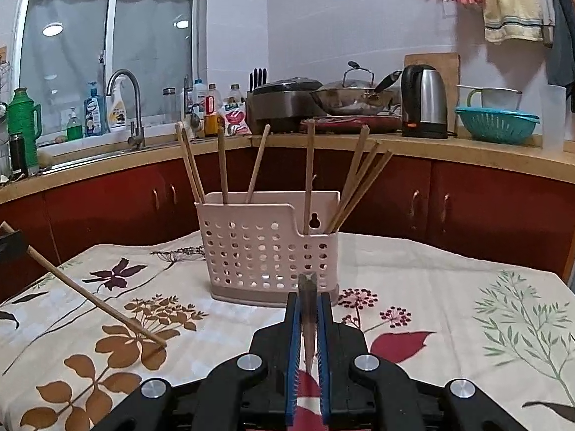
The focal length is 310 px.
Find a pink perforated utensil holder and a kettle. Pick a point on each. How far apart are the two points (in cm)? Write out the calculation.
Pink perforated utensil holder: at (254, 245), depth ≈ 38.5 cm
Kettle: at (423, 92), depth ≈ 79.0 cm
Offset in the image plane ≈ 57.4 cm
Depth offset = 79.0 − 38.5 = 40.5 cm
Total distance = √(offset in the image plane² + depth offset²) = √(57.4² + 40.5²) = 70.2 cm
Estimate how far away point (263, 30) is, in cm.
164.9
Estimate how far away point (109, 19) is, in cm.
107.5
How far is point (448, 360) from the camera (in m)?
0.291
